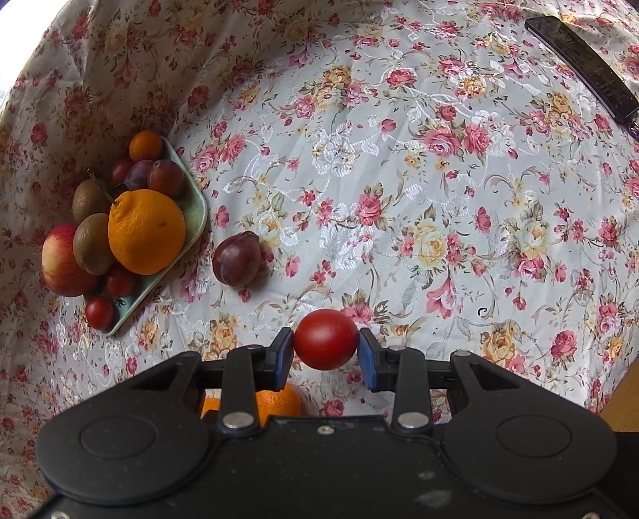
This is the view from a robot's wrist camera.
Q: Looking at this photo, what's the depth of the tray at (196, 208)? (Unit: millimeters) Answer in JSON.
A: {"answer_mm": 239}
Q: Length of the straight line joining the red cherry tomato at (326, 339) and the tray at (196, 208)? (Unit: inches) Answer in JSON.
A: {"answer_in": 7.1}
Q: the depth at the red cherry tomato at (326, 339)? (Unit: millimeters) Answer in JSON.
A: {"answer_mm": 126}
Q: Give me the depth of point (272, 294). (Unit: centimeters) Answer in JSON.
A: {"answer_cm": 21.6}
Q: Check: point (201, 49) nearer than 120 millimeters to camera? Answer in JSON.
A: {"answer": false}
